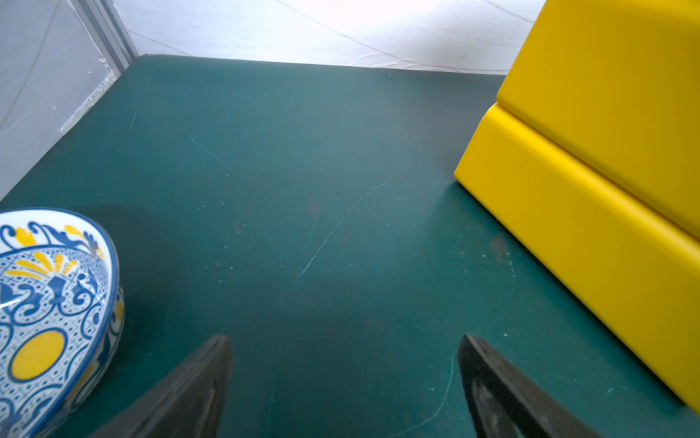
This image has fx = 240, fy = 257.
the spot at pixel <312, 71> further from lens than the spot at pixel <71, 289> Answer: Yes
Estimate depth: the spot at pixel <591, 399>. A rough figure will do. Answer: 14 cm
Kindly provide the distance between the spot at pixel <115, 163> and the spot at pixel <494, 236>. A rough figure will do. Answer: 34 cm
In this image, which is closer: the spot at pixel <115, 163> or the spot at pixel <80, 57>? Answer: The spot at pixel <115, 163>
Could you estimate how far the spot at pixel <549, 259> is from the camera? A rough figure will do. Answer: 18 cm
